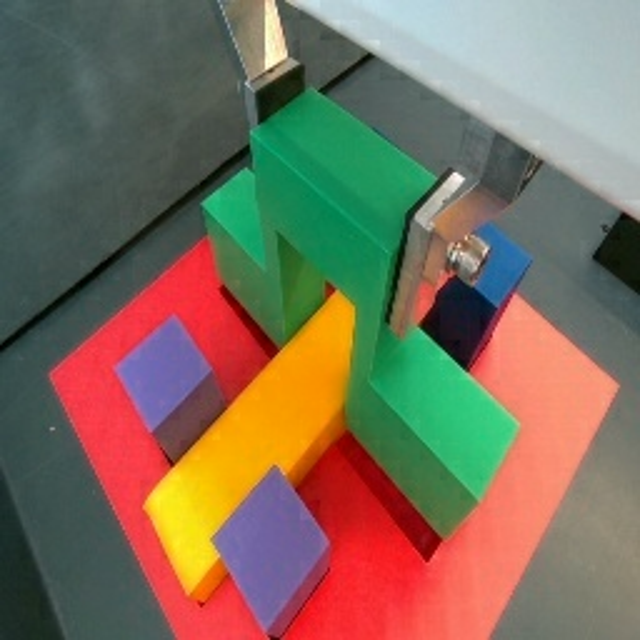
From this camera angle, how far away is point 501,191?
0.316 feet

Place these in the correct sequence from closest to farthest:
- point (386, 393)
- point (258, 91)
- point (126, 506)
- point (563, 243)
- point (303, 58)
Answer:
1. point (258, 91)
2. point (386, 393)
3. point (126, 506)
4. point (563, 243)
5. point (303, 58)

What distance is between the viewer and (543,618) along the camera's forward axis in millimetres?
217

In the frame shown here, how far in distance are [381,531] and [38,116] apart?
1.044ft

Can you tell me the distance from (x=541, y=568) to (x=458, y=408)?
5.20 inches

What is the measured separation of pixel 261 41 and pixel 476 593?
196 mm

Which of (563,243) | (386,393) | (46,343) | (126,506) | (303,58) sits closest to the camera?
(386,393)

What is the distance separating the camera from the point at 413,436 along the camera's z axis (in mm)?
154

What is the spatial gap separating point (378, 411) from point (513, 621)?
0.452 feet

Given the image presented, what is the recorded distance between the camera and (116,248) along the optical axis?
321 millimetres

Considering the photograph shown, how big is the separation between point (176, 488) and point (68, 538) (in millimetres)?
123

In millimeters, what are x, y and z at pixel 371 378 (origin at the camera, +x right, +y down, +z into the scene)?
(24, 17, 162)

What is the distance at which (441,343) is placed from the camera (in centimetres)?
21.0

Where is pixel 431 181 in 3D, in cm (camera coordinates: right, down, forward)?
(3.9, -3.5, 12.9)

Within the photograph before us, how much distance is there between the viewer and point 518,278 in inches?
7.05

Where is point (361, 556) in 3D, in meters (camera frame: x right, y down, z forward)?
(0.023, 0.082, 0.183)

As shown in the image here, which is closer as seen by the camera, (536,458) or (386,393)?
(386,393)

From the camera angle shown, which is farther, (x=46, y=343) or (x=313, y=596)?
(x=46, y=343)

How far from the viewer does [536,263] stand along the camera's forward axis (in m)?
0.32

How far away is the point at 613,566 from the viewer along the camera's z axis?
22.7cm

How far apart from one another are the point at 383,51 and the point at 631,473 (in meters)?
0.28

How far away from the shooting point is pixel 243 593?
128mm

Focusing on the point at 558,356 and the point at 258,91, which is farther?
the point at 558,356
